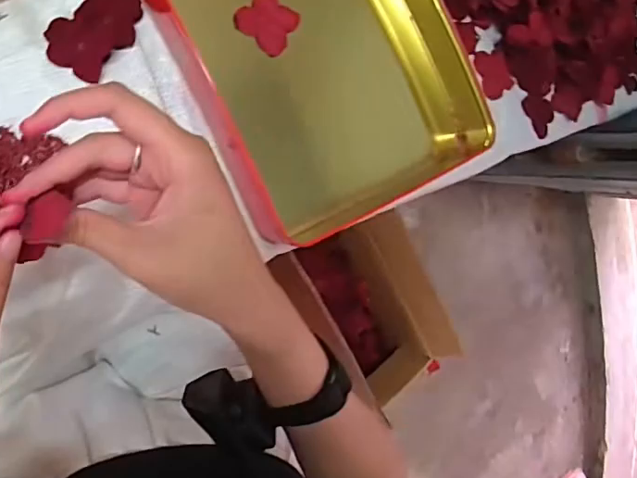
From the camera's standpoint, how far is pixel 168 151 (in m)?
0.242

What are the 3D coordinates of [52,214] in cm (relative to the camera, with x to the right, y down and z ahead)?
(-11.4, -1.2, 22.9)

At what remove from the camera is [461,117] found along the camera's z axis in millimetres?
545

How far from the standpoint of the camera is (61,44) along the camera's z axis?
39.1 centimetres

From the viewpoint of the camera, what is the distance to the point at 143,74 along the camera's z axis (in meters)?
0.431

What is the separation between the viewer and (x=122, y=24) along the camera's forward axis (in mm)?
410

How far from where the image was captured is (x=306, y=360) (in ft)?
1.024

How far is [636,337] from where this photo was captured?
1642 millimetres

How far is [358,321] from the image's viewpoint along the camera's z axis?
969 mm

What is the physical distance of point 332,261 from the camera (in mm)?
913
